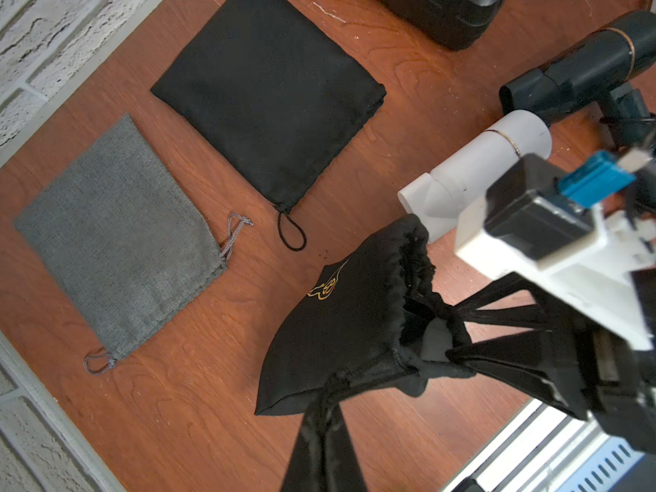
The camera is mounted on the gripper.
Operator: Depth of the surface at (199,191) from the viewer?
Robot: 37.1 cm.
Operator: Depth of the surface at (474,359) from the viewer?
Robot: 18.4 cm.
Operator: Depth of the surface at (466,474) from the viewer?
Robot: 34.0 cm.
